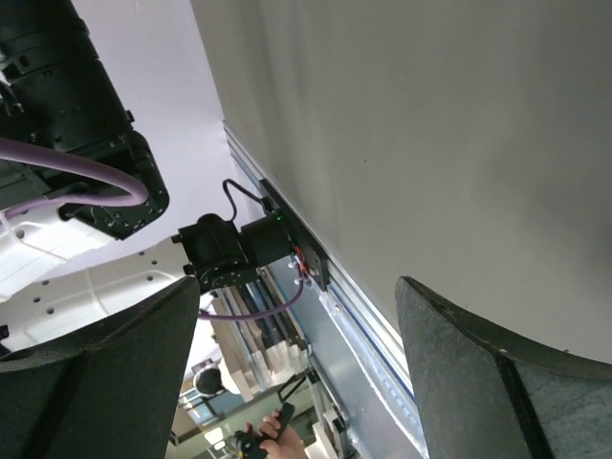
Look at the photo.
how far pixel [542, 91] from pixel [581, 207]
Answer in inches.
1.7in
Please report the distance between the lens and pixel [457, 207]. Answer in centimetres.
19.1cm
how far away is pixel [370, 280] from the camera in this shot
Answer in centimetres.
34.6cm
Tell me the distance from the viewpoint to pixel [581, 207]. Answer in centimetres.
13.0cm
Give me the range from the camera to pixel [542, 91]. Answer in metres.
0.126m
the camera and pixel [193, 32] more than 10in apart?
yes
